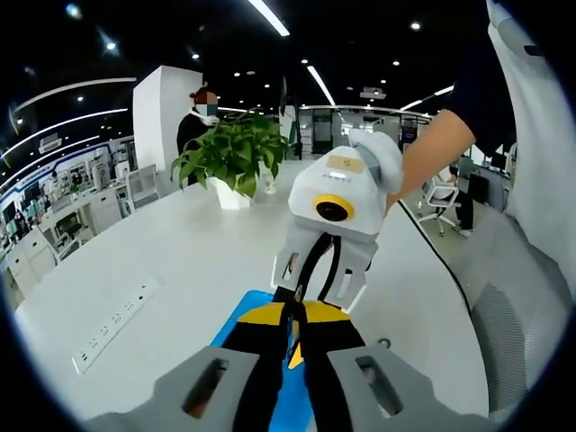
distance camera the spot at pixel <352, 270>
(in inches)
5.9 inches
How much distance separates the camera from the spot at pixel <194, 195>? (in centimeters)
87.0 centimeters
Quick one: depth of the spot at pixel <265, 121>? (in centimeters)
56.4 centimeters
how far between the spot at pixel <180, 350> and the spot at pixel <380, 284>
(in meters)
0.339 meters
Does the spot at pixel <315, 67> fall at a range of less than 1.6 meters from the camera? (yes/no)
no
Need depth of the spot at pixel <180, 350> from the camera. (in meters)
0.183 meters
